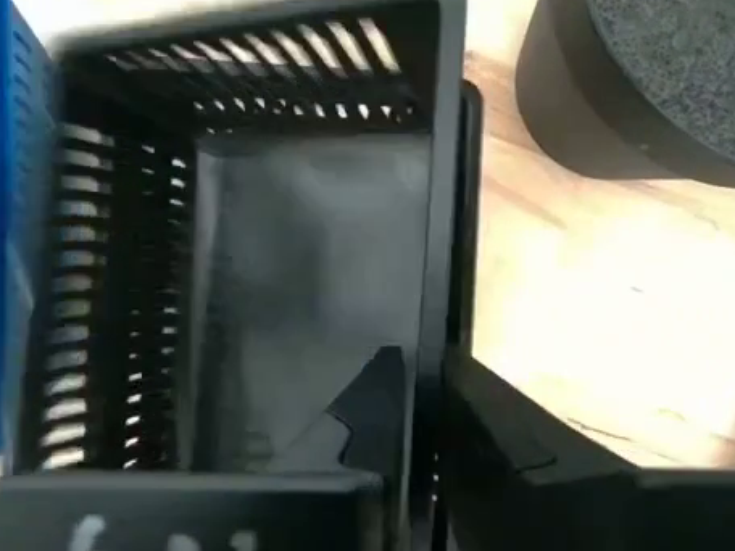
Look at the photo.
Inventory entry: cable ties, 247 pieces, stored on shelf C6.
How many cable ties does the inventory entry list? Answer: The entry lists 247 pieces.
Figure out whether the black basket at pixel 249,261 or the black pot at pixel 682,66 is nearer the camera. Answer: The black pot
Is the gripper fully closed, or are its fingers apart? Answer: Its fingers are apart, with one on each side of the basket's wall.
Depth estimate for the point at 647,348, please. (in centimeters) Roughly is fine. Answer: ~23 cm
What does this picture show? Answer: A gripper is at the side of an empty black plastic basket on a pale wooden surface, with a dark round object at the upper right and something blue at the left edge.
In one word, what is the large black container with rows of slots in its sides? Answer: Basket
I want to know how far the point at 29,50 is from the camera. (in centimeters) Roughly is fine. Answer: ~16 cm
